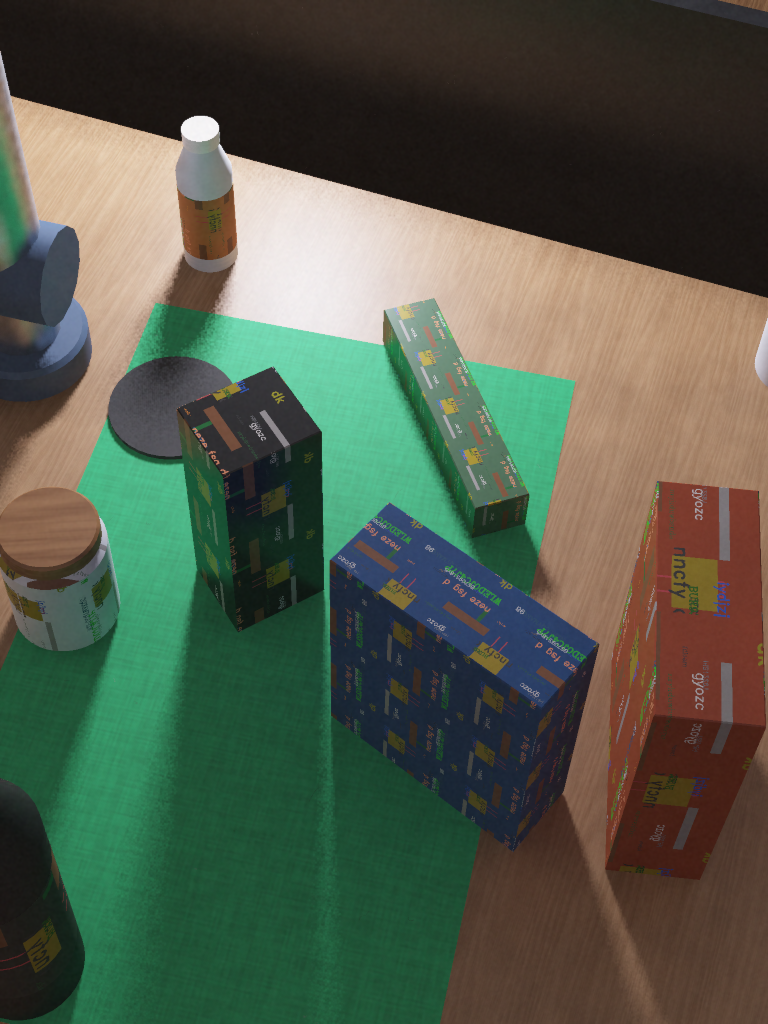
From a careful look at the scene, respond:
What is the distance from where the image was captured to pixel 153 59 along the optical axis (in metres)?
1.573

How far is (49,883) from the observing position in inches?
36.84

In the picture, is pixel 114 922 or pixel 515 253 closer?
pixel 114 922

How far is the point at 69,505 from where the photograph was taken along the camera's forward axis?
1.136 m

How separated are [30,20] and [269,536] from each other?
719mm

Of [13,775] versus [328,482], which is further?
[328,482]

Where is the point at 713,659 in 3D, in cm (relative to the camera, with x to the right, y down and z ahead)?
(18.9, 8.5, 95.1)

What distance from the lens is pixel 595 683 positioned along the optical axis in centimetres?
118.6

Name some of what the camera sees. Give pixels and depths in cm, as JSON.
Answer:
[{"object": "bottle", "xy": [206, 197], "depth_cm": 134.4}]

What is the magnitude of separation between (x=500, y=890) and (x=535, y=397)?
0.425 metres

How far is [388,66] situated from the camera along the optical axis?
148.1cm

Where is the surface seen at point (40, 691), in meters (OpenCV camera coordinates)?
(-0.243, 0.127, 1.172)

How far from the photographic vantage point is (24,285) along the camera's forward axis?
1230mm

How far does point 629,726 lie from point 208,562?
1.092 ft

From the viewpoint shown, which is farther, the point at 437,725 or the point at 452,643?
the point at 437,725

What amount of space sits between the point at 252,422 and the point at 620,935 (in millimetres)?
411

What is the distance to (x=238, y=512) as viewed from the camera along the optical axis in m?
1.089

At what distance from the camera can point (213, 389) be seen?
52.45 inches
